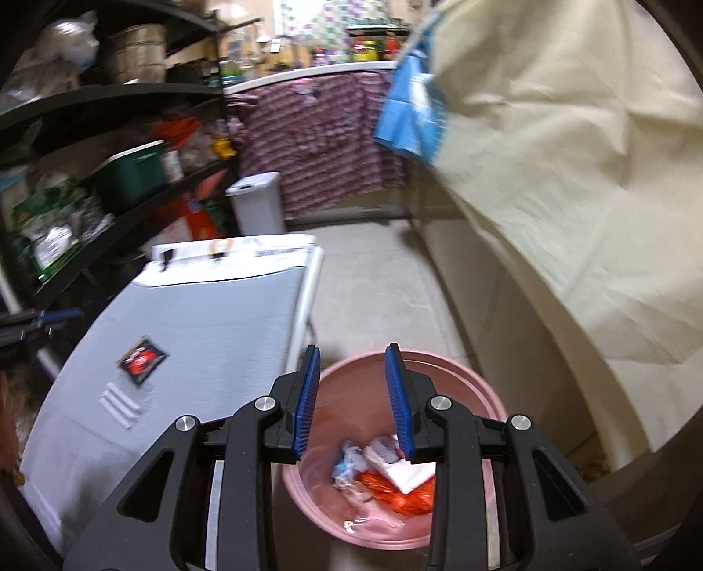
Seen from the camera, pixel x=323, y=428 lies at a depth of 342 millimeters.
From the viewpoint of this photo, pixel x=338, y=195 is 1274 millimeters away.
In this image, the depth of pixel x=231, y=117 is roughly 1002 millimeters.
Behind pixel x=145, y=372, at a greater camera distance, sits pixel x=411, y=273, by 694 millimeters.
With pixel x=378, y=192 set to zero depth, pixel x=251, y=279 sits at -860 millimeters.
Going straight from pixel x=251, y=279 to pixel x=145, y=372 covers 244 millimeters.
